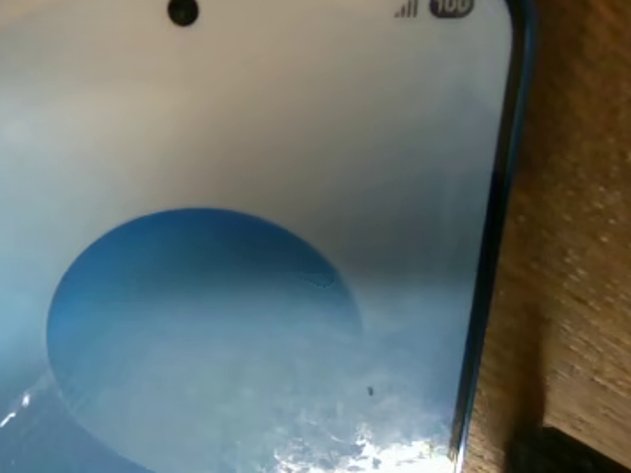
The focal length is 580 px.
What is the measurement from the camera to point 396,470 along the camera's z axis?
0.297 feet

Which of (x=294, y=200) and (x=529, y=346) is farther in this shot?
(x=529, y=346)

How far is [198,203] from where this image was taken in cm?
7.0

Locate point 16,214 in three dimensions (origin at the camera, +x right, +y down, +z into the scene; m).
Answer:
(-0.038, -0.003, 0.069)

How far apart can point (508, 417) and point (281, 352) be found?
0.146 feet

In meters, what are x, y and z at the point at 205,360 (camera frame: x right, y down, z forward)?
(-0.015, 0.018, 0.079)

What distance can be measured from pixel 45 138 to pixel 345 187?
37 mm

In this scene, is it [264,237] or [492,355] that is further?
[492,355]

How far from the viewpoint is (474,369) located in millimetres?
86

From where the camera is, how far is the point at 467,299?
0.080 m

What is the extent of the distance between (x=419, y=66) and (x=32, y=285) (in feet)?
0.183

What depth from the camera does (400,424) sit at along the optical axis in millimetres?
87

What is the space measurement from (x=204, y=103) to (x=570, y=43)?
0.047 metres

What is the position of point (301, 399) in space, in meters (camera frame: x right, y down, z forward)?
(-0.002, 0.024, 0.083)

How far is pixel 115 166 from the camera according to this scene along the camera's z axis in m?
0.068

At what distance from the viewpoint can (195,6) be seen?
6.2 centimetres

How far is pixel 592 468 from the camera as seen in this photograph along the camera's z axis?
83 mm

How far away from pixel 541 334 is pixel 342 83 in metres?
0.053

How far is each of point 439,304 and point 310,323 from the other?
1.8 centimetres

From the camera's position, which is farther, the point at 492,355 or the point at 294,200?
the point at 492,355

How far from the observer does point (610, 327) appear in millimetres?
94
